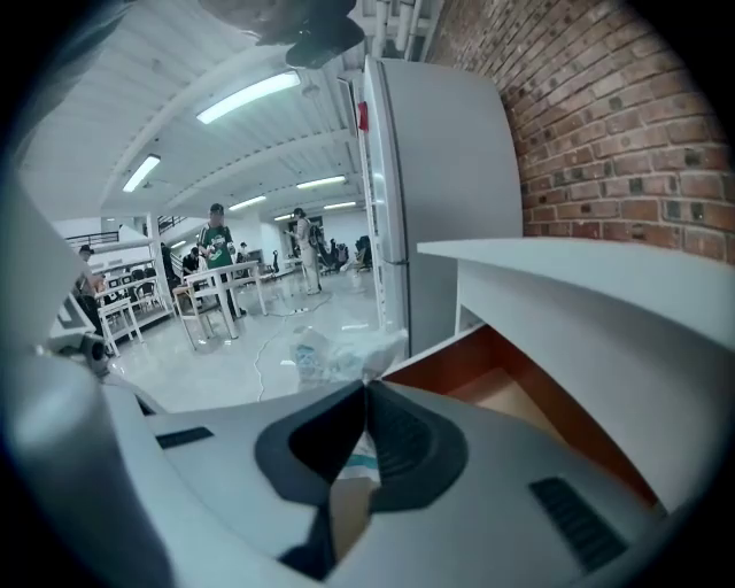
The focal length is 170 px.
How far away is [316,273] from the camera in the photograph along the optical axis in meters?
3.200

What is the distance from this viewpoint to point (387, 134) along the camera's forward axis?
1.390ft

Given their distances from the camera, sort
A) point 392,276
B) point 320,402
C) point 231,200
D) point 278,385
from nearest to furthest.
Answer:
point 320,402 → point 392,276 → point 278,385 → point 231,200

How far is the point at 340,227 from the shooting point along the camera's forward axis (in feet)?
13.418

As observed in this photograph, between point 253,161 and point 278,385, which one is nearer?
point 278,385

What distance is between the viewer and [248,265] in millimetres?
1993

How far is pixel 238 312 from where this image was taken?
2.303 meters

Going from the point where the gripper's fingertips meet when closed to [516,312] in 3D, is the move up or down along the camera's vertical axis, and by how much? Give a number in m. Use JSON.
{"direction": "up", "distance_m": 0.038}

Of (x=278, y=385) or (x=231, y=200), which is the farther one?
(x=231, y=200)

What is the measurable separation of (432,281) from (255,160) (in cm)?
392.2

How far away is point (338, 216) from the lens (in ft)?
13.127

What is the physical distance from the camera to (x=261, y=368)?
115.2cm

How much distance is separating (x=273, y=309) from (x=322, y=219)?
8.471 ft

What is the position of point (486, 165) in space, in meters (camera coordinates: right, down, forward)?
(0.403, -0.457, 0.460)

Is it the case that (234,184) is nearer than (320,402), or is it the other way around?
(320,402)

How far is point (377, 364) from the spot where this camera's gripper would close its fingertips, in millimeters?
13

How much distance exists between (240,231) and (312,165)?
2.566 m

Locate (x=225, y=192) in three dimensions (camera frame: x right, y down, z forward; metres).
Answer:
(-3.544, -2.513, 3.103)

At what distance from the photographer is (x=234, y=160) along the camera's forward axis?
2318mm

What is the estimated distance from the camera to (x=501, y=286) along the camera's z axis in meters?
0.147

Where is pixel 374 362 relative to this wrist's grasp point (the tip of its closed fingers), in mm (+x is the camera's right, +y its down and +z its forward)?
(9, -10, 2)

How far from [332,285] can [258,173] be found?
2997 millimetres

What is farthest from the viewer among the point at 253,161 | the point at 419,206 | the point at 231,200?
the point at 231,200

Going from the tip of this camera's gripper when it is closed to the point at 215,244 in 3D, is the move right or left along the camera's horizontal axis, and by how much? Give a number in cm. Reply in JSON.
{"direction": "left", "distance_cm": 209.6}

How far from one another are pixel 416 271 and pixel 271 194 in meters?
4.789

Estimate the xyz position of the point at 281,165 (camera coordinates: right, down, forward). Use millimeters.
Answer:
(-1874, -2713, 2891)

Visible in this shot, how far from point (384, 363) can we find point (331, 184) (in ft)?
15.230
